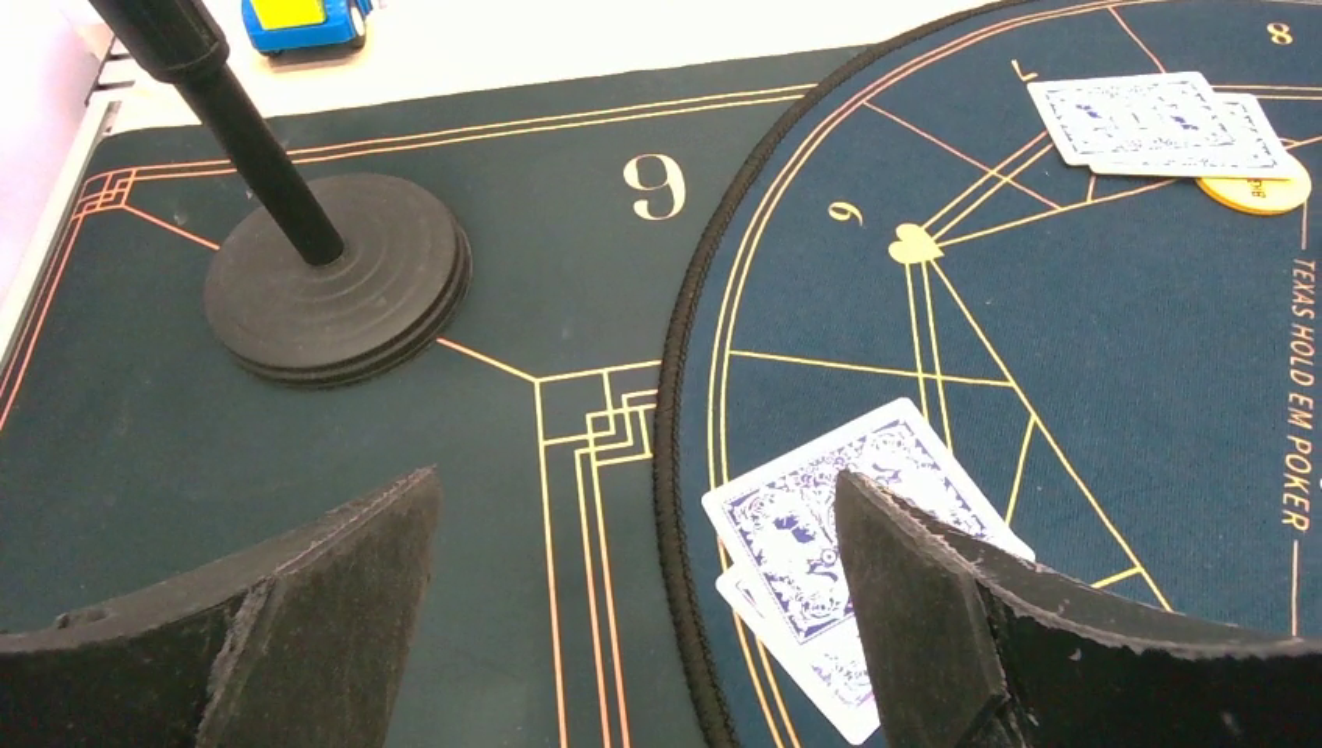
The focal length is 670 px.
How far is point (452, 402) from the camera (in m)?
0.262
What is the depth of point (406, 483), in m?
0.132
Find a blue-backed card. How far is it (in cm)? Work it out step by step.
Location: (1126, 116)
Edge pixels: (1045, 123), (1220, 112)
Size in pixels = sqrt((1220 - 1045)^2 + (123 - 112)^2) = 175 px
Physical size ≈ 8.5 cm
Depth = focal length * physical size / size in pixels = 670 * 8.5 / 175 = 32.5 cm
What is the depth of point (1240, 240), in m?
0.289
